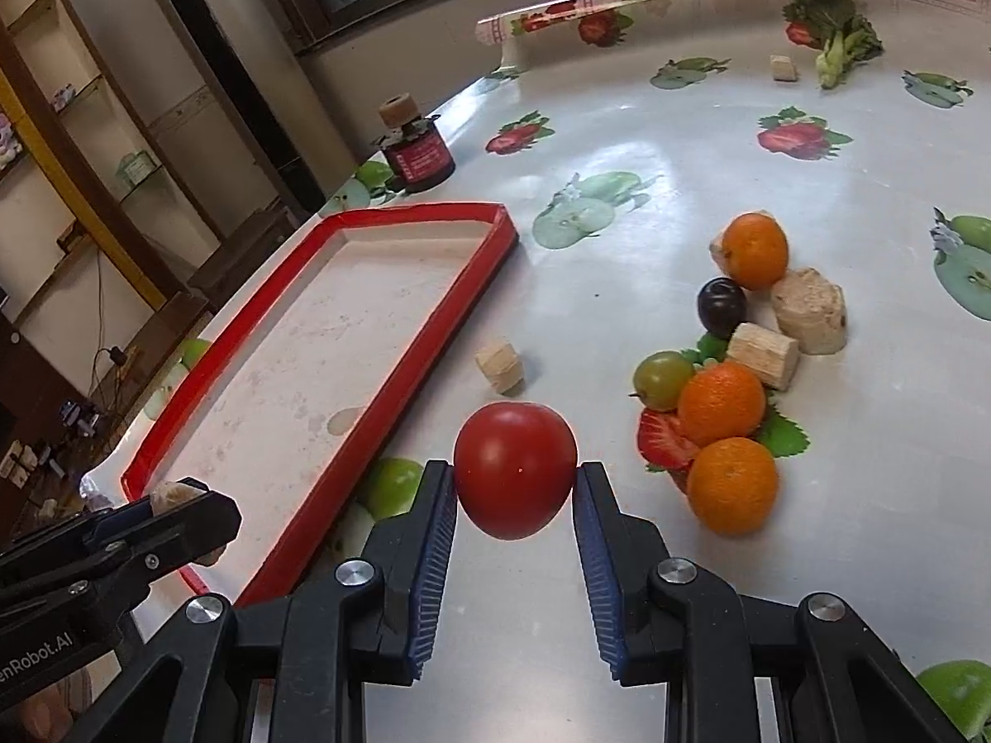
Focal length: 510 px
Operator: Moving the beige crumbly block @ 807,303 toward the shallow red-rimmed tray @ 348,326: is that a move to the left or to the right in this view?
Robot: left
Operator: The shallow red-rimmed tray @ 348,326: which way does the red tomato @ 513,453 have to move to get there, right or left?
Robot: left
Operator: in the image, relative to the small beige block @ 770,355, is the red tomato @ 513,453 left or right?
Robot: left
